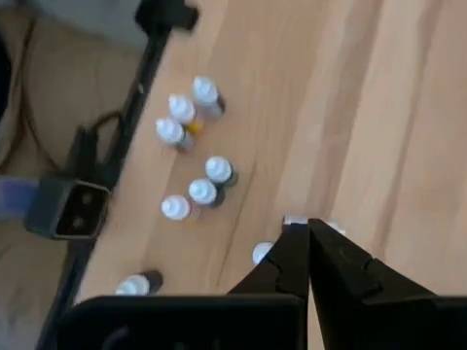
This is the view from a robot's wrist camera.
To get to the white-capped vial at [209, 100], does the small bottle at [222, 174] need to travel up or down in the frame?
Up.

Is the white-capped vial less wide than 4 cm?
Yes.

